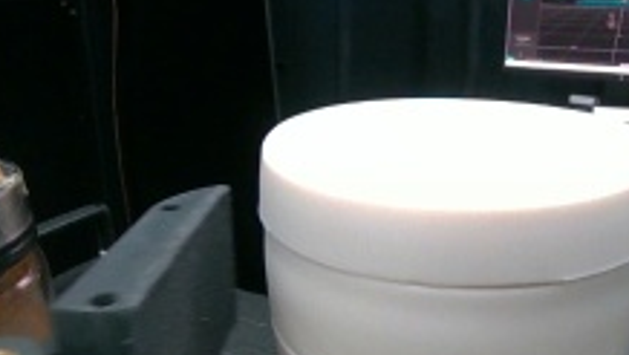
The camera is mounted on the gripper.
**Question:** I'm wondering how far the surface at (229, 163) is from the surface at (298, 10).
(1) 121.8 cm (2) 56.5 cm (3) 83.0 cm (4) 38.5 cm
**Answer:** 4

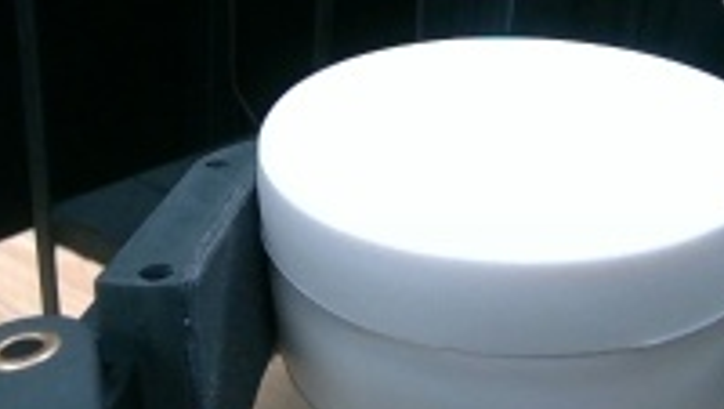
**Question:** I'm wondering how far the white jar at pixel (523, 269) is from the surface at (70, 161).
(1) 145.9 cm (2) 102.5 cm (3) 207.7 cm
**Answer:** 1

